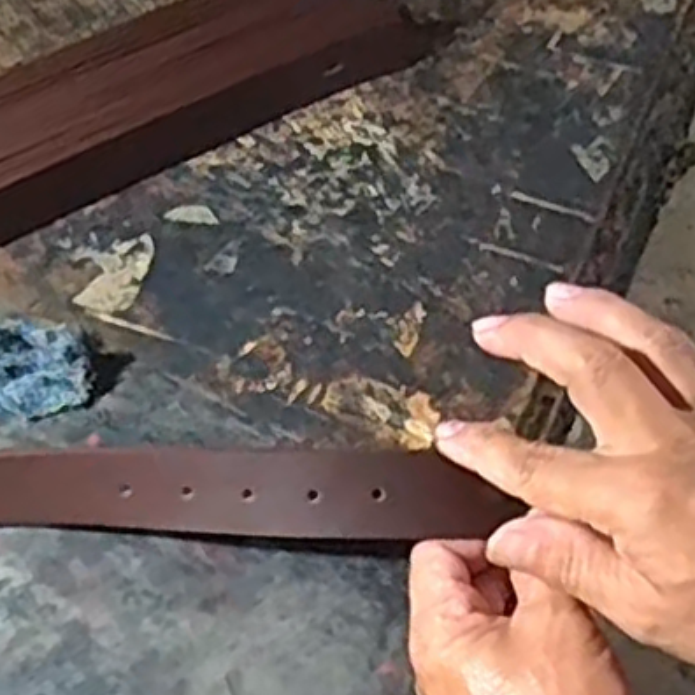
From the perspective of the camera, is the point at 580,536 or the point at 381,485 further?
the point at 381,485

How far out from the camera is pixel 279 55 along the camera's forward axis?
0.59 metres

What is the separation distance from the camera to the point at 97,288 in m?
0.52

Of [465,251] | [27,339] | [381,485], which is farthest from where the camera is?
[465,251]

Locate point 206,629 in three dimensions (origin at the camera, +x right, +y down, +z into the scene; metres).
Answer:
(-0.055, 0.111, 0.414)

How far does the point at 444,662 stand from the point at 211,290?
0.754ft

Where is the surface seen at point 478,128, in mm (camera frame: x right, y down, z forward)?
(74, -123, 592)

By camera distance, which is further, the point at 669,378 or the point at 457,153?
the point at 457,153

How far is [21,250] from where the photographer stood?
536mm

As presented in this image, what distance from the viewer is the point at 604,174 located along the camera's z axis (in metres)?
0.57

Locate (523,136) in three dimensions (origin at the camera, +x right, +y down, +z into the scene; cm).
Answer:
(9.8, -11.8, 58.8)

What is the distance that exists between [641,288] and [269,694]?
125.9cm

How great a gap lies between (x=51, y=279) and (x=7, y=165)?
6.7cm

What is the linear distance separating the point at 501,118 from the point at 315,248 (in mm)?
144

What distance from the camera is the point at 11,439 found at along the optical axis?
18.31 inches

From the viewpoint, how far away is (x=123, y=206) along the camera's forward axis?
557 mm

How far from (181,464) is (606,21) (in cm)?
41.5

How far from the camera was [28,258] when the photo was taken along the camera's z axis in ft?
1.75

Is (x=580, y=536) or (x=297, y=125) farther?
(x=297, y=125)

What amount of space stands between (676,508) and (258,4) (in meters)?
0.40

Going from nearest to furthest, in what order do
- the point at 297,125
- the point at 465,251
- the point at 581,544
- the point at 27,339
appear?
1. the point at 581,544
2. the point at 27,339
3. the point at 465,251
4. the point at 297,125

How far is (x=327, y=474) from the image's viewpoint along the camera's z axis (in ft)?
1.31

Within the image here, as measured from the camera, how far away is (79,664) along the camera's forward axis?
15.90 inches
